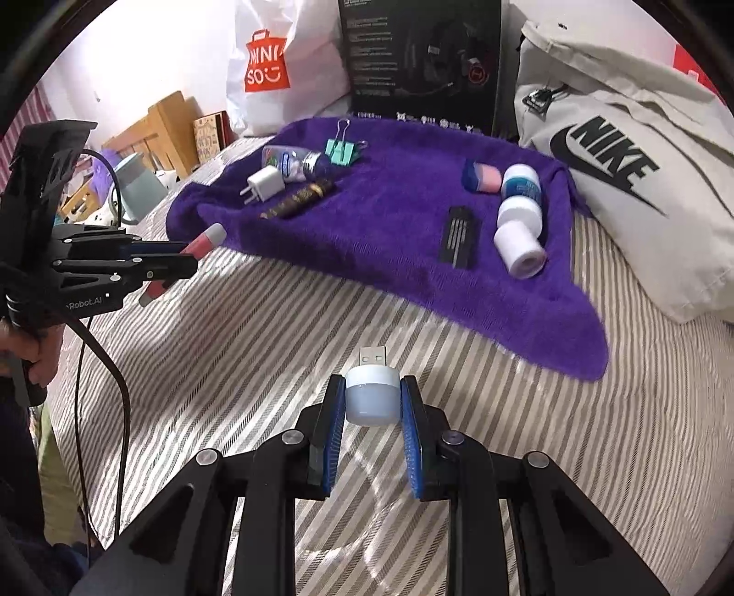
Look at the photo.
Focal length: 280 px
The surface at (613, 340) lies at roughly 150 millimetres from the camera.
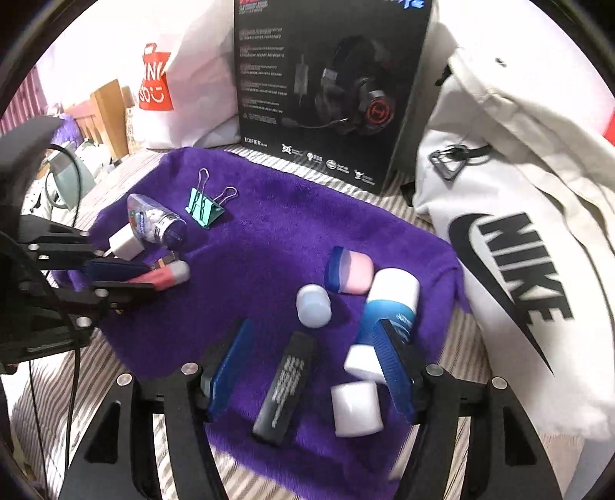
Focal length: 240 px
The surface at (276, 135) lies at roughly 266 millimetres from the camera.
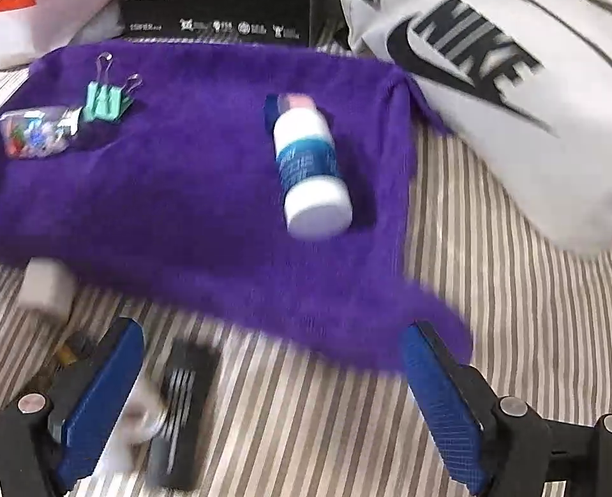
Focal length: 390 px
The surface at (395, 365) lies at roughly 183 millimetres from the camera.
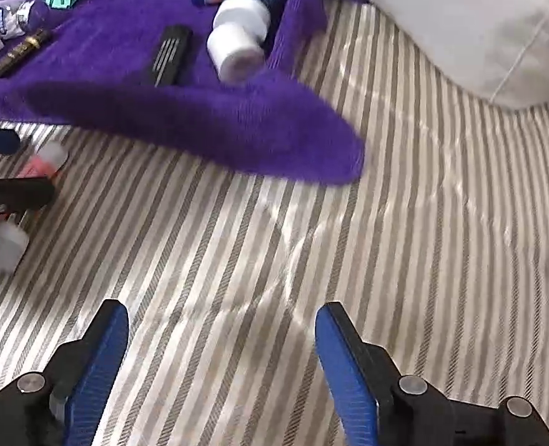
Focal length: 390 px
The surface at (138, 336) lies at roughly 159 millimetres from the camera.
